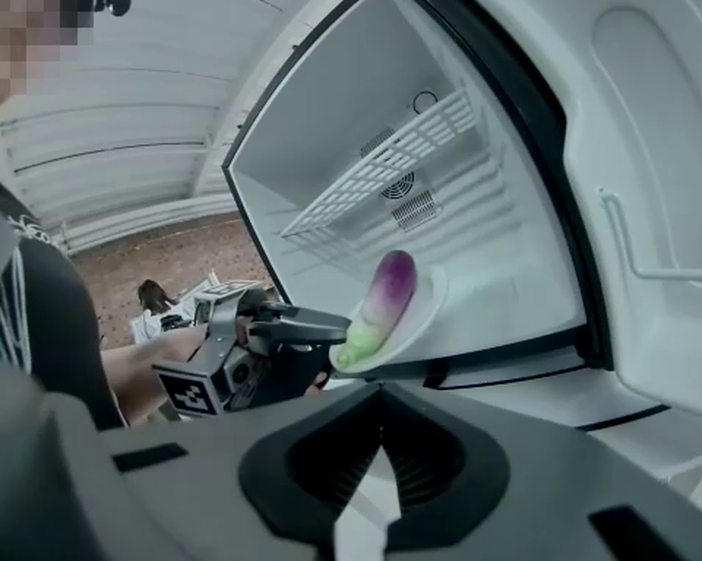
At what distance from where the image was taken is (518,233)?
12.24 inches

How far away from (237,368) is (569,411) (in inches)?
11.64

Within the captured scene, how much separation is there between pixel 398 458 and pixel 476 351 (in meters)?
0.181

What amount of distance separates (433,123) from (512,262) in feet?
0.878

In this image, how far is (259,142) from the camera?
339 mm

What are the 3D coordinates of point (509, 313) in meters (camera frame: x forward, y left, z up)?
(0.219, -0.186, -0.040)

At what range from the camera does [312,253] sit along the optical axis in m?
0.446

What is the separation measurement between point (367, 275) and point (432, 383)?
313 millimetres

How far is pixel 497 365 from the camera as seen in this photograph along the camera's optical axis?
0.752ft

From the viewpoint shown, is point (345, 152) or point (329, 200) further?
point (345, 152)

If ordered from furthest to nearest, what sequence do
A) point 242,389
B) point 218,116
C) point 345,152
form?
point 218,116 > point 345,152 > point 242,389

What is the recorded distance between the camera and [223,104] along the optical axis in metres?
1.669

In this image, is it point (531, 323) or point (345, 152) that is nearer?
point (531, 323)

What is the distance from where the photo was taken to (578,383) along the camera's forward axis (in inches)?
5.33

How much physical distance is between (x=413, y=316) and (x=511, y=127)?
19.0 centimetres

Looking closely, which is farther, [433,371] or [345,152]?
[345,152]

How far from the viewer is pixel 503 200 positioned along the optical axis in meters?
0.310

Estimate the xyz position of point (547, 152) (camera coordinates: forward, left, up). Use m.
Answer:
(0.090, -0.115, 0.078)

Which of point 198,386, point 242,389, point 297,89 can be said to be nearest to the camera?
point 198,386

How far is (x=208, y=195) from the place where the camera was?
8.657 feet

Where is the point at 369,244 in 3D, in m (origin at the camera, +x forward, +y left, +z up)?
(0.505, -0.041, 0.083)

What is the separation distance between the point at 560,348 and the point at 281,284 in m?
0.410

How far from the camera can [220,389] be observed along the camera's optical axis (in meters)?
0.158
